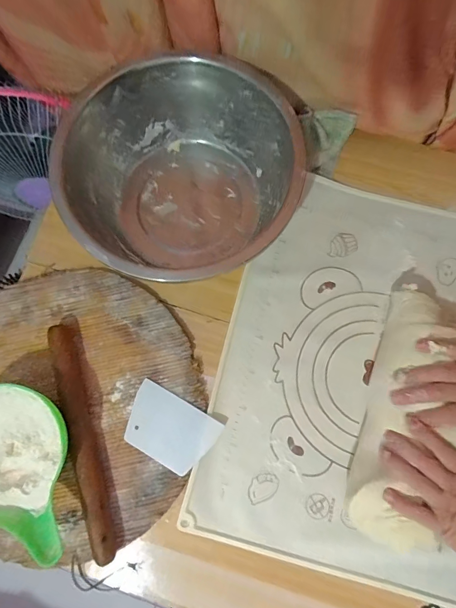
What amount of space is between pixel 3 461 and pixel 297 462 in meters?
0.358

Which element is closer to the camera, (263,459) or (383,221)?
(263,459)

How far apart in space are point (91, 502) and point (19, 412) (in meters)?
0.136

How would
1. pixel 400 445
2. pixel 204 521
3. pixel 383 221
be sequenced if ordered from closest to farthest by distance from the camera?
pixel 400 445, pixel 204 521, pixel 383 221

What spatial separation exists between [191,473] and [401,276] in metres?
0.390

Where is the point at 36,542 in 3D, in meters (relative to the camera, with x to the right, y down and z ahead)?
(-0.206, 0.256, 0.387)

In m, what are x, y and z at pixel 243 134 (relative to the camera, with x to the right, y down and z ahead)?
(0.022, -0.246, 0.524)

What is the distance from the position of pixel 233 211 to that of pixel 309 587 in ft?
1.645

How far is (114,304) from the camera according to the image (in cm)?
49.7

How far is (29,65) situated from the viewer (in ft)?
1.996

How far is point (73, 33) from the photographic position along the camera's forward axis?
1.756 feet

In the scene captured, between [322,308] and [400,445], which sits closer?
[400,445]

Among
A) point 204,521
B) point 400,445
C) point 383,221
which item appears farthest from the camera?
point 383,221

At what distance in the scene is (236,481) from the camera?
18.04 inches

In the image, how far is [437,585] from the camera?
434 millimetres

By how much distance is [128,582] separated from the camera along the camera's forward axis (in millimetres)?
439

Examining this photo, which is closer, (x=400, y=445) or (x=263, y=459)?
(x=400, y=445)

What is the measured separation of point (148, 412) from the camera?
463 millimetres

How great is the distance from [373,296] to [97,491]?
435 mm

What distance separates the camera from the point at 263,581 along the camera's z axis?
43.9 centimetres

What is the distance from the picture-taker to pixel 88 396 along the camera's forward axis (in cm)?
46.7

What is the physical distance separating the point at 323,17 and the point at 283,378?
1.425 ft

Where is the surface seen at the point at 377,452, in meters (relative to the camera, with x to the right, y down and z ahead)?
(0.170, 0.169, 0.408)
